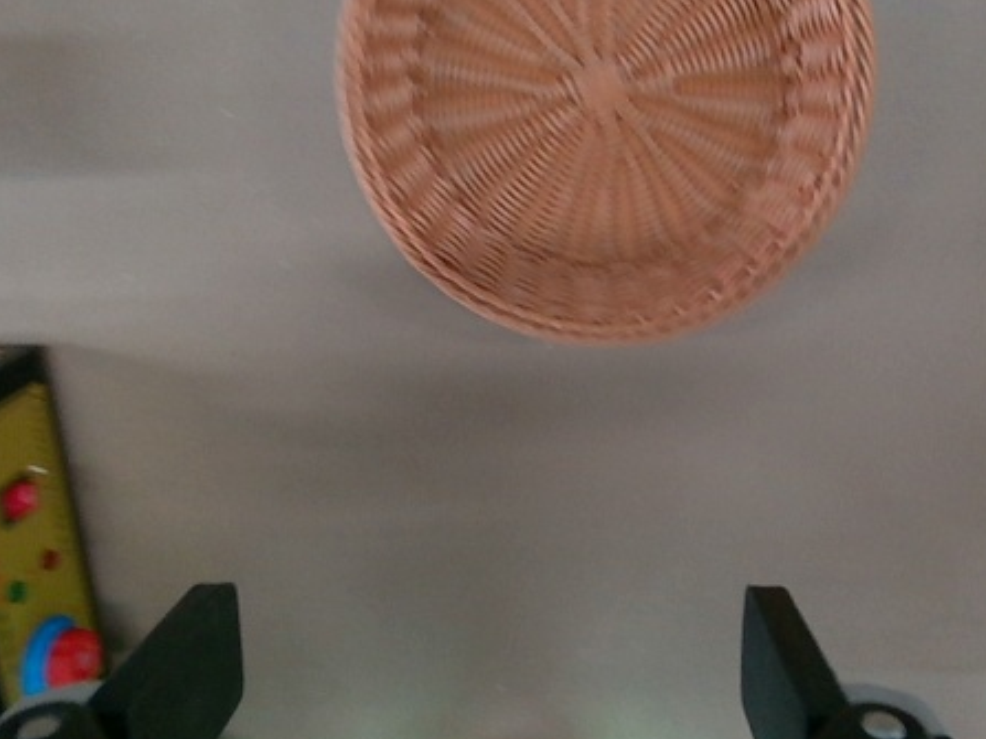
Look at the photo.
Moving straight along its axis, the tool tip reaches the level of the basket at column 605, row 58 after 36.6 cm.
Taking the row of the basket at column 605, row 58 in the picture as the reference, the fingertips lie below it.
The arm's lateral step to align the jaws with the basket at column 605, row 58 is 4.0 cm to the right.
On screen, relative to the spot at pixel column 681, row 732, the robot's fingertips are higher.
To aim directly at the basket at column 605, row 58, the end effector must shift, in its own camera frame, up.
